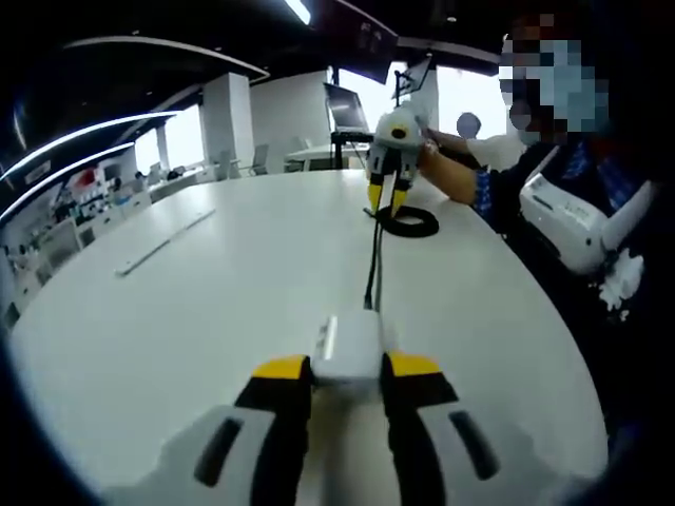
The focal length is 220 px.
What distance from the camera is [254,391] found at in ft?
0.232

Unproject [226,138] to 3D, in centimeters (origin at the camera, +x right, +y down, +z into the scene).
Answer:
(-227.3, -224.1, 355.1)

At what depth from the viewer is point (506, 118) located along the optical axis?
3032 millimetres

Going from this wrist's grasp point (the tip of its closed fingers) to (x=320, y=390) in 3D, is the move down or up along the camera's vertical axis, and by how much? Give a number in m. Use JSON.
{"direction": "down", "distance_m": 0.028}

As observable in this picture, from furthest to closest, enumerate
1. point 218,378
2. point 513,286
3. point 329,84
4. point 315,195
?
point 329,84
point 315,195
point 513,286
point 218,378

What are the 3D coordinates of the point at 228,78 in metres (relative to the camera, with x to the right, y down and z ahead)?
(-2.211, -3.397, 2.918)

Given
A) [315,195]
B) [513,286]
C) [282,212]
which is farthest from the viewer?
[315,195]

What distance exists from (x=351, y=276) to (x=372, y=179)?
0.614ft

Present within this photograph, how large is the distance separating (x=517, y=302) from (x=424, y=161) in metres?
0.312

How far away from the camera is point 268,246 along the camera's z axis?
10.85 inches

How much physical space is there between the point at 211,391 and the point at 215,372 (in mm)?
16

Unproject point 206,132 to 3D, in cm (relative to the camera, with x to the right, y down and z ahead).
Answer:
(-283.0, -250.8, 352.2)

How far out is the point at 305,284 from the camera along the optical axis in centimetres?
20.2

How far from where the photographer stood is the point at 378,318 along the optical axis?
0.122 metres

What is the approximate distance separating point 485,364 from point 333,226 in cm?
26.0

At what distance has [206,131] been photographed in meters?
3.512

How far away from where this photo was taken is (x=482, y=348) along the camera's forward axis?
120 mm

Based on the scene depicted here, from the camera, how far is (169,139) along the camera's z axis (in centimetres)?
475.1

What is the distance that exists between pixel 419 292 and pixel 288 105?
5.357 m

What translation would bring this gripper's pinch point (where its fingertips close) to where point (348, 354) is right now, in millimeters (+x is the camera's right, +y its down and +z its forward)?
(6, -1, -25)

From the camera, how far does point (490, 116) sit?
317.6cm

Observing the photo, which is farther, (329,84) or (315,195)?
(329,84)

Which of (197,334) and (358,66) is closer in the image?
(197,334)

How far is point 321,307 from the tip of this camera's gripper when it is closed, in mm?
52

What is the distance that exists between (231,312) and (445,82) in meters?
5.102

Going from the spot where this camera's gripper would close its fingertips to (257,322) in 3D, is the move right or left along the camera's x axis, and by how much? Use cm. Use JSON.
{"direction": "left", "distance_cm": 6.3}

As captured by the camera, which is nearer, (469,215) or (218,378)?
(218,378)
